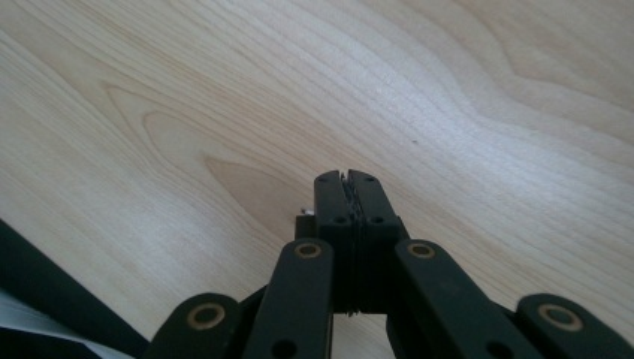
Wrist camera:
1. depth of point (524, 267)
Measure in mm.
Roughly 154 mm
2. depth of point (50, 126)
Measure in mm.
Roughly 182 mm
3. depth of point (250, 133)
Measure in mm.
Roughly 168 mm
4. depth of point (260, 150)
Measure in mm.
Roughly 168 mm
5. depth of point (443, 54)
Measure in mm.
Roughly 156 mm
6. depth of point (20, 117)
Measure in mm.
Roughly 185 mm
